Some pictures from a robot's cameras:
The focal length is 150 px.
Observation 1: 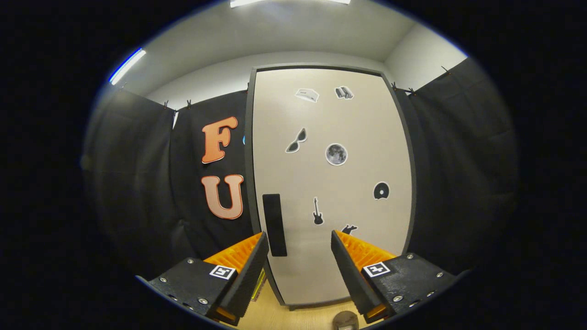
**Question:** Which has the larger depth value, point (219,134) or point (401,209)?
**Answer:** Point (219,134)

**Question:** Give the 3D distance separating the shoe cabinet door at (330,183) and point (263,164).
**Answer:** About 0.119m

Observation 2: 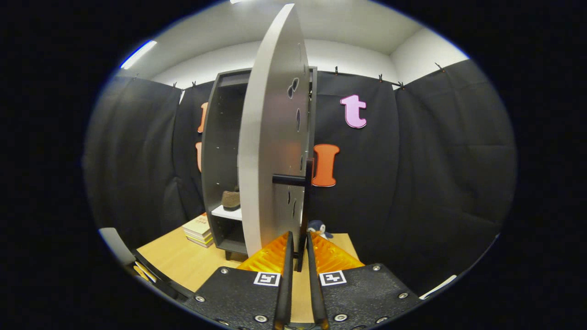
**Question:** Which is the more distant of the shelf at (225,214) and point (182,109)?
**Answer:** Point (182,109)

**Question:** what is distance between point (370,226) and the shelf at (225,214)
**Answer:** About 0.913m

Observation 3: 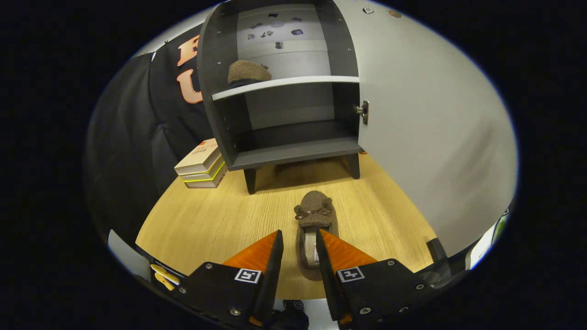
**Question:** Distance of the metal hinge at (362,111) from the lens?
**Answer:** About 0.285m

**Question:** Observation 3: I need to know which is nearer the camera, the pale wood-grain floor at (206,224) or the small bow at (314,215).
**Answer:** The small bow

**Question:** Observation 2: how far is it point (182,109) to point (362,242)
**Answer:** About 1.925m

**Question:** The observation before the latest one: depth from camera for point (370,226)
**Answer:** About 0.894m

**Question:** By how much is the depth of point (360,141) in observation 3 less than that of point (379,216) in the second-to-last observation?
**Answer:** 0.535m

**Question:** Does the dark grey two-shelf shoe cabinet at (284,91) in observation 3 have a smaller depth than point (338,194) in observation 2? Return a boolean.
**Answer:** True

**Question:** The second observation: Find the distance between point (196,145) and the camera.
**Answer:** About 0.946m

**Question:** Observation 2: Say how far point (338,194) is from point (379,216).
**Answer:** About 0.362m

